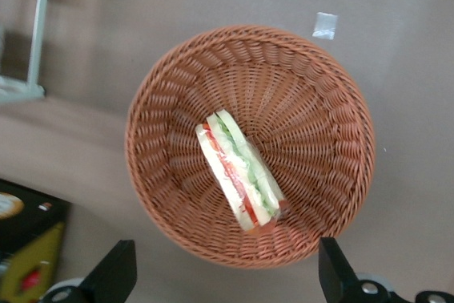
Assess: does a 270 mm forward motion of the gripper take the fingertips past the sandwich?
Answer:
Yes.
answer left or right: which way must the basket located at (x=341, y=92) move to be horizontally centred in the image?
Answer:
Left.
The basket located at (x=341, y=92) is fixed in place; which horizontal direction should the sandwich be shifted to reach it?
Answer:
Right.
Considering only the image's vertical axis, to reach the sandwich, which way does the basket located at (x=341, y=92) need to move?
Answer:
Down.
